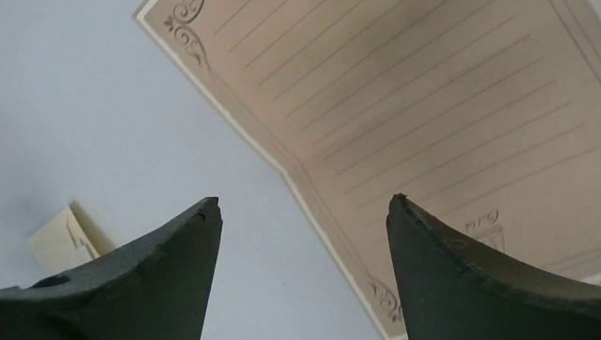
Which of the spot at pixel (141, 273) or the spot at pixel (305, 62) is the shorter distance from the camera?
A) the spot at pixel (141, 273)
B) the spot at pixel (305, 62)
A
I'd like the distance from the camera to the spot at pixel (517, 158).
A) 34.0cm
B) 19.7cm
B
Estimate how far from the lens the spot at pixel (399, 150) is.
A) 10.4cm
B) 22.3cm
B
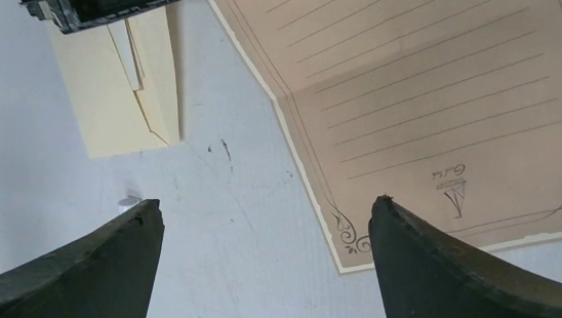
Which of the spot at pixel (457, 150) or the spot at pixel (395, 237) is the shorter distance from the camera?
A) the spot at pixel (395, 237)
B) the spot at pixel (457, 150)
A
I'd like the distance from the camera to the spot at pixel (458, 37).
A) 10.9cm
B) 35.2cm
C) 23.8cm
D) 16.1cm
C
Estimate how far from the lens the spot at pixel (2, 262) is.
A) 94.3cm
B) 57.6cm
B
